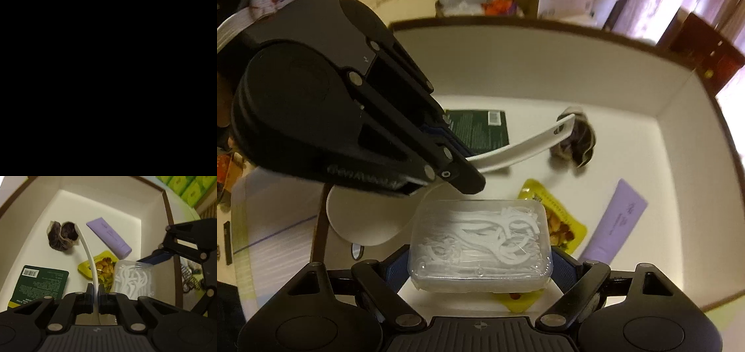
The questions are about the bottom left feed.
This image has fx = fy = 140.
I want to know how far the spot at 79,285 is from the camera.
Around 23.9 centimetres

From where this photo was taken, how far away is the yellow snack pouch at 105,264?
Around 25.9 centimetres

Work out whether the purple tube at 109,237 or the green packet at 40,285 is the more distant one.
The purple tube

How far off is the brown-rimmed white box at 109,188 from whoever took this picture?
Around 30.0 centimetres

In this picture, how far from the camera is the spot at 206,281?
Around 10.8 centimetres

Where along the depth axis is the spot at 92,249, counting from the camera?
Around 28.0 centimetres

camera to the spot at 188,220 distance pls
Around 49.9 centimetres

